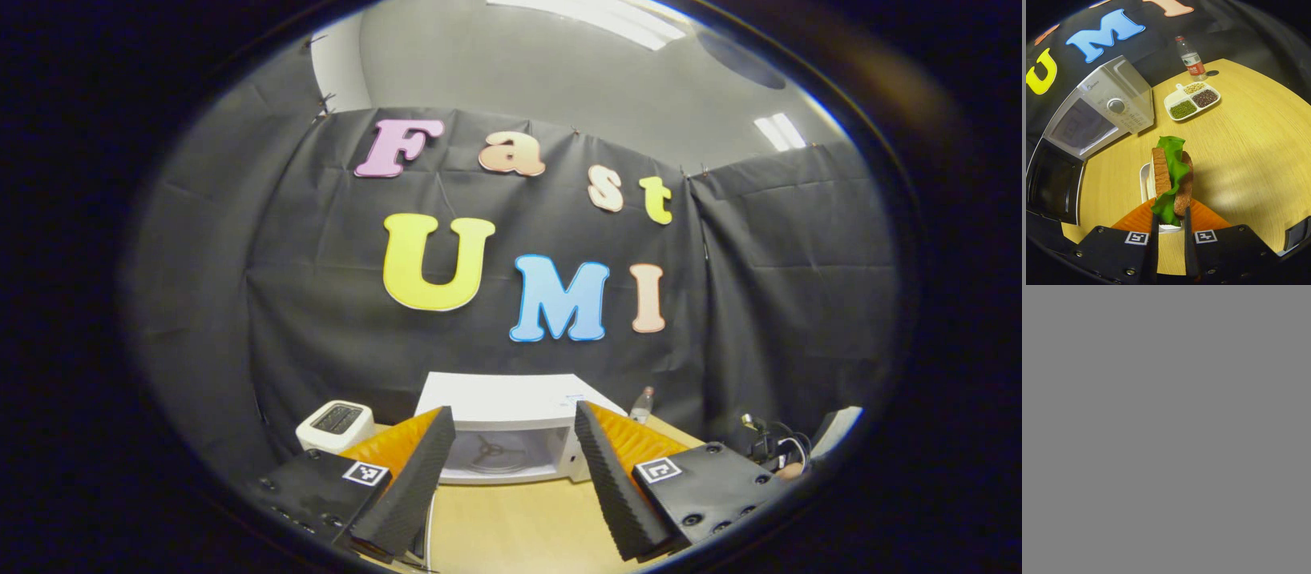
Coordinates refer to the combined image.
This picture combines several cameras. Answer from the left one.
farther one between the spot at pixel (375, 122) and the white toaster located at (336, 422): the spot at pixel (375, 122)
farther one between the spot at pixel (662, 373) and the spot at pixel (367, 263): the spot at pixel (662, 373)
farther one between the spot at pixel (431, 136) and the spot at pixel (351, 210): the spot at pixel (431, 136)
